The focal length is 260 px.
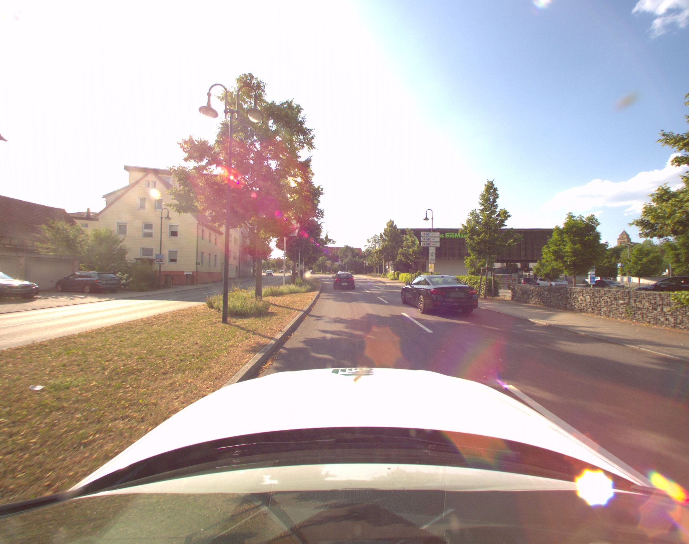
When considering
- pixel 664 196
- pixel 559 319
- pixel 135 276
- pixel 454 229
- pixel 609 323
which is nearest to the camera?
pixel 664 196

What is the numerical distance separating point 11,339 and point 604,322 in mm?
14645

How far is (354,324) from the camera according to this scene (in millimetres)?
7337

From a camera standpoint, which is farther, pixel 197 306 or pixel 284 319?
pixel 197 306

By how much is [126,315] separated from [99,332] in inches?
151

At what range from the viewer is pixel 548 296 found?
33.5 feet

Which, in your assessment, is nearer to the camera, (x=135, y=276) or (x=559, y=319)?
(x=559, y=319)

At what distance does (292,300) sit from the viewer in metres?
12.6

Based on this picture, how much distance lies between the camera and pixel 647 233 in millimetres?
5937

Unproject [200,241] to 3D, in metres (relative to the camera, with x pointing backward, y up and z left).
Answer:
(-29.96, 3.27, 17.35)

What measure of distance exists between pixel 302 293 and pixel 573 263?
18.0 m

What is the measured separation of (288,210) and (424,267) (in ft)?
150

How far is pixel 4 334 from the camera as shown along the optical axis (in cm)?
650

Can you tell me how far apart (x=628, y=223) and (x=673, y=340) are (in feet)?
8.76

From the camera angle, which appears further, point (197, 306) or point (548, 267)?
point (548, 267)

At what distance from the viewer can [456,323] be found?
726cm

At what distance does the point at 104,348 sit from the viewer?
4.68 meters

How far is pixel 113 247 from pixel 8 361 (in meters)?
22.5

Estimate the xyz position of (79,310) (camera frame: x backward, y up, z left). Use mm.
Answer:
(-10812, -1662, 11326)

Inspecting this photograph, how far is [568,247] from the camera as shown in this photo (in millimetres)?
16826

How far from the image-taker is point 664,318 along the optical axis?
653 cm

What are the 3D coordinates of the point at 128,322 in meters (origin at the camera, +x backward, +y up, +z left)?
(-6.97, -1.40, 5.96)

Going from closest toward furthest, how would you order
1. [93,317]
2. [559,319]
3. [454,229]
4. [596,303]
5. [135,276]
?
[559,319]
[596,303]
[93,317]
[135,276]
[454,229]
